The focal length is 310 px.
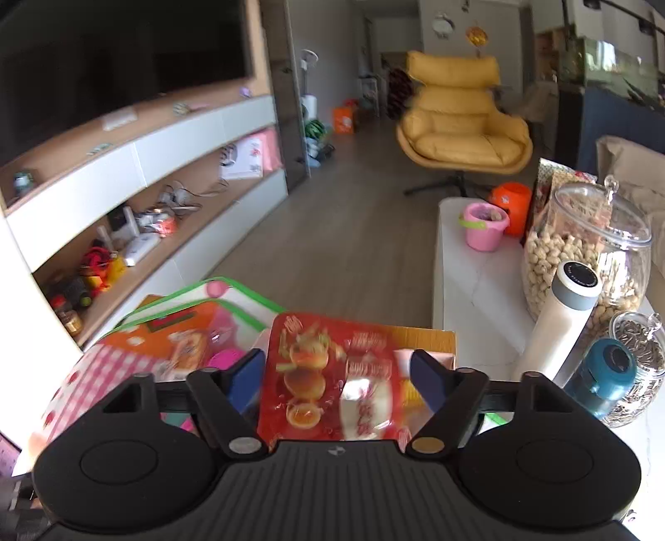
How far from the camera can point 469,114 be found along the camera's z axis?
1.69m

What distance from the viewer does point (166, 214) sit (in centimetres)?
130.2

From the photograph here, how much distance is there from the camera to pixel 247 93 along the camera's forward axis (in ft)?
5.51

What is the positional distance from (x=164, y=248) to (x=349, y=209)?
3.707 feet

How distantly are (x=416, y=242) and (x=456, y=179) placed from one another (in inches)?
27.09

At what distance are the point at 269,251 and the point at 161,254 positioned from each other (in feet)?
1.90

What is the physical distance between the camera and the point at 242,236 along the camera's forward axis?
1705 millimetres

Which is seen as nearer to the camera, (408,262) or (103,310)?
(103,310)

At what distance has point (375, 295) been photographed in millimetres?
1253

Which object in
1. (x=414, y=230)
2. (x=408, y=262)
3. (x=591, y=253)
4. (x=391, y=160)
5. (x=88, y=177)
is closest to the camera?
(x=591, y=253)

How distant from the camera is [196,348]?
1.116ft

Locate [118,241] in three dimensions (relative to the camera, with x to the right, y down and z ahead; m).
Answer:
(-1.022, -0.187, 1.178)

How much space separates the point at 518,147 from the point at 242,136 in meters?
1.51

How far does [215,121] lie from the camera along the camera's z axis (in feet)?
4.32

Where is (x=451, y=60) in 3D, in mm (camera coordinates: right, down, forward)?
(781, -1512, 1625)

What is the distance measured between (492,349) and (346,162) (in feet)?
8.31

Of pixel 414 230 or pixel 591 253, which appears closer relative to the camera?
pixel 591 253

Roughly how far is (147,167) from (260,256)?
0.74 m

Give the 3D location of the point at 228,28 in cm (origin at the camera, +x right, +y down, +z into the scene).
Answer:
(-63.7, -147.7, 127.4)

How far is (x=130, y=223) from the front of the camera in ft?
4.00

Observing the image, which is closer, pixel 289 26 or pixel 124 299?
pixel 124 299

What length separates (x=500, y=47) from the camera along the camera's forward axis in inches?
130.95

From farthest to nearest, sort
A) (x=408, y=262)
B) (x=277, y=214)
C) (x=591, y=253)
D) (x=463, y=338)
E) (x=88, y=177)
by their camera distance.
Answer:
(x=277, y=214) > (x=408, y=262) > (x=88, y=177) > (x=463, y=338) > (x=591, y=253)
